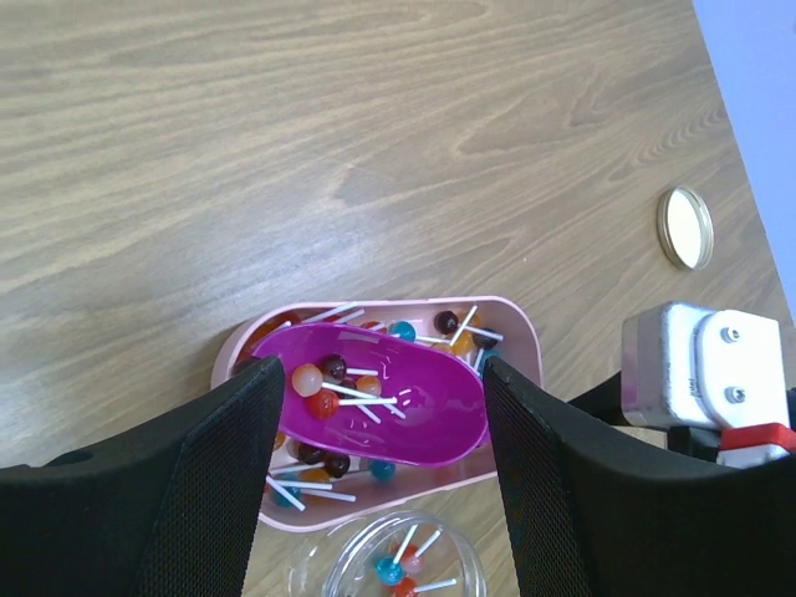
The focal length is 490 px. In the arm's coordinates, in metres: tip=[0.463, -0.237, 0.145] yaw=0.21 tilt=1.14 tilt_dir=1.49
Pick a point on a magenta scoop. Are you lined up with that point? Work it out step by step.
Magenta scoop: pixel (438, 391)
Where the gripper would land if lowered straight down: (262, 377)
Error right in the picture ≈ 0.077 m
Error up in the picture ≈ -0.006 m
Picture right, in the arm's axes = (cos(yaw), sin(yaw)) = (cos(0.21), sin(0.21)) = (0.978, 0.208)
Picture up, in the arm's axes = (-sin(yaw), cos(yaw)) = (-0.208, 0.978)
Move = error right × picture right + error up × picture up = 0.077 × (0.978, 0.208) + (-0.006) × (-0.208, 0.978) = (0.077, 0.010) m
New position = tip + move = (0.463, -0.237) + (0.077, 0.010) = (0.540, -0.227) m
Length of the move = √(0.077² + 0.010²) = 0.078 m
Lined up (within 0.02 m)? 0.078 ≥ 0.02, so no
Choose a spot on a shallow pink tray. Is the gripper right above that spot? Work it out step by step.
Shallow pink tray: pixel (499, 314)
Where the gripper would land if lowered straight down: (262, 377)
Error right in the picture ≈ 0.140 m
Error up in the picture ≈ 0.041 m
Picture right, in the arm's axes = (cos(yaw), sin(yaw)) = (cos(0.21), sin(0.21)) = (0.978, 0.208)
Picture up, in the arm's axes = (-sin(yaw), cos(yaw)) = (-0.208, 0.978)
Move = error right × picture right + error up × picture up = 0.140 × (0.978, 0.208) + 0.041 × (-0.208, 0.978) = (0.128, 0.069) m
New position = tip + move = (0.463, -0.237) + (0.128, 0.069) = (0.591, -0.168) m
Length of the move = √(0.128² + 0.069²) = 0.145 m
Lined up (within 0.02 m)? 0.145 ≥ 0.02, so no
